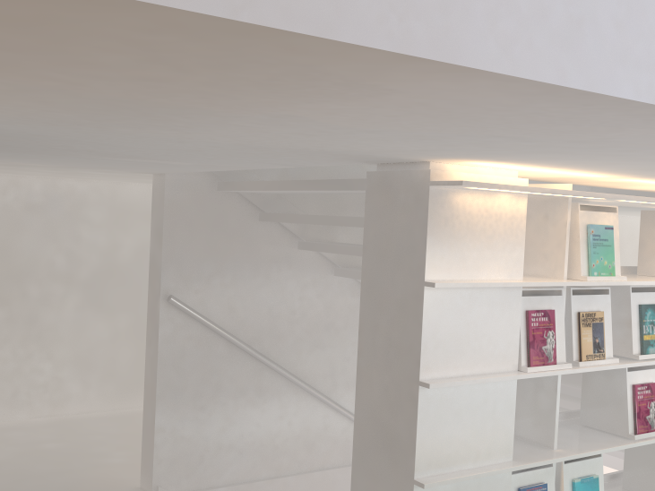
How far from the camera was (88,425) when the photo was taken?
5.88 meters

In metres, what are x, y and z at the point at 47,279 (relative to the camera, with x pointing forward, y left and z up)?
(5.98, 2.12, -0.25)

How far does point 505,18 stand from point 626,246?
9.60m

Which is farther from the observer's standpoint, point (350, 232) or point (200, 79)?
point (350, 232)

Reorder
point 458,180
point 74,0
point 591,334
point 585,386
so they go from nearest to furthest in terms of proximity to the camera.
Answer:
1. point 74,0
2. point 458,180
3. point 591,334
4. point 585,386

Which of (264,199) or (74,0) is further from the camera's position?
(264,199)

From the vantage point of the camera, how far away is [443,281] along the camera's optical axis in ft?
8.63

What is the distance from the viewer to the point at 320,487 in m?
5.09

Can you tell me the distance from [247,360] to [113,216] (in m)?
2.11

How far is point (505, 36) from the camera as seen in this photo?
41.8 inches

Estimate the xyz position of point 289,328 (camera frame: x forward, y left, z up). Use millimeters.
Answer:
(4933, 234, -515)

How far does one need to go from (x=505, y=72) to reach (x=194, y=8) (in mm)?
453

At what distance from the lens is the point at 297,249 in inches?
194

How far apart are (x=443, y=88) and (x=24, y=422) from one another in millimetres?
5484

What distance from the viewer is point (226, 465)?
4734mm

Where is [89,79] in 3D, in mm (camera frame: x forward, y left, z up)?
(1266, 381, 266)

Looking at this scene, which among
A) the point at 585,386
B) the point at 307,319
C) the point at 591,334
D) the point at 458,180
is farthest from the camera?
the point at 307,319

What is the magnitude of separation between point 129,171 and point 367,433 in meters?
2.26

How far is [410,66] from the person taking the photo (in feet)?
3.42

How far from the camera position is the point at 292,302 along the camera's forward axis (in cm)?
493

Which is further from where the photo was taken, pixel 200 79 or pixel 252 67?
pixel 200 79

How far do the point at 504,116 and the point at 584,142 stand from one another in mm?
463

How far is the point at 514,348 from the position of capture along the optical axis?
2871 millimetres
